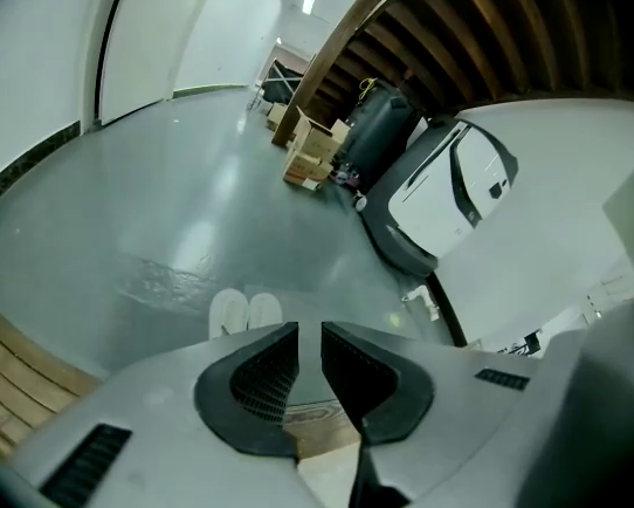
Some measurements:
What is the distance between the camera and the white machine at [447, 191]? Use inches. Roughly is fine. It's roughly 35 in from the lens.
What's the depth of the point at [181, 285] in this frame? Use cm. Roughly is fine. 46 cm or so.
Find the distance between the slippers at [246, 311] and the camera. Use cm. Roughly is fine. 52 cm.
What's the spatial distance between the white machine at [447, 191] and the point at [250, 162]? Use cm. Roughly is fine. About 130 cm apart.
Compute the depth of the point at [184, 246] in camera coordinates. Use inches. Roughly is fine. I'd estimate 21 in.
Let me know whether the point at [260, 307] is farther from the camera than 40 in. no
